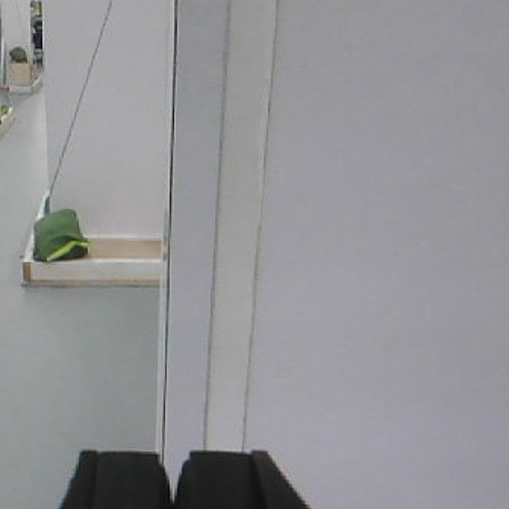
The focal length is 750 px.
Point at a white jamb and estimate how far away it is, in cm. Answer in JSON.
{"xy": [220, 209], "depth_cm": 51.1}
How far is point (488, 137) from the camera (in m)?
0.516
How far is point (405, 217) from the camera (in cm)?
53.3
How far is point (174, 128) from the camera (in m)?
0.489
